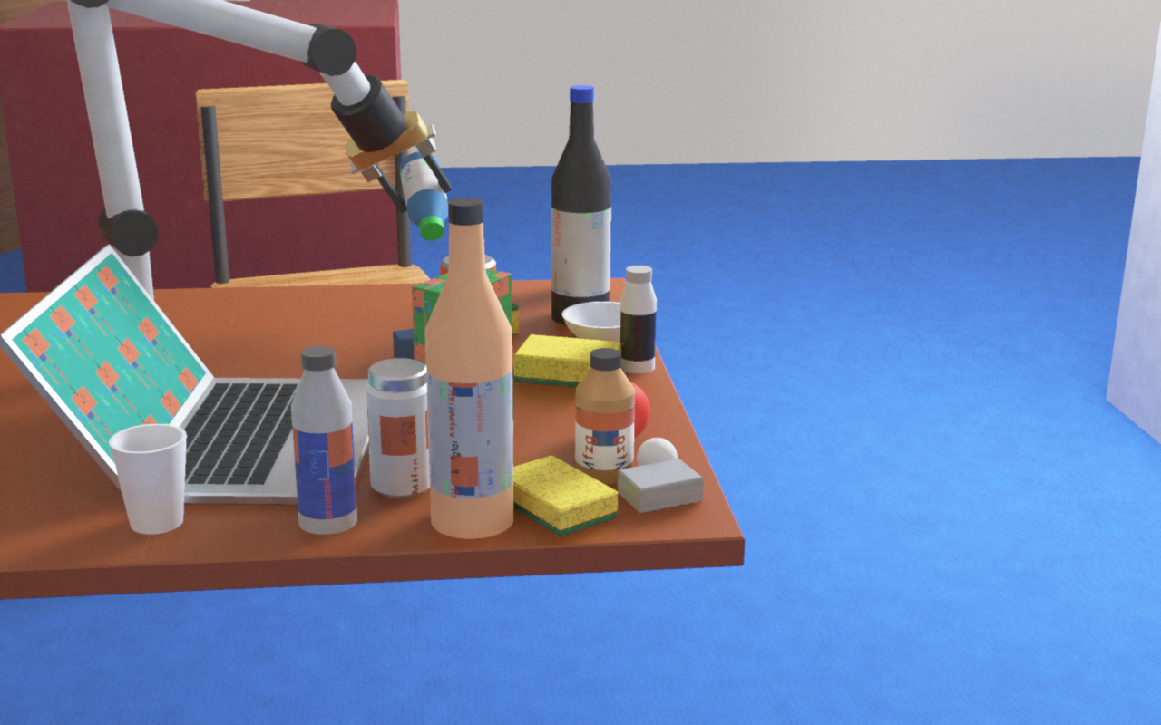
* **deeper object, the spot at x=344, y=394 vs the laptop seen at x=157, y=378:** The laptop seen at x=157, y=378
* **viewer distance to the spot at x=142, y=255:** 1.6 m
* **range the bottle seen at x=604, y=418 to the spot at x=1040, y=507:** 1.9 m
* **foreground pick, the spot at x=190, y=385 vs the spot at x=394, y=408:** The spot at x=394, y=408
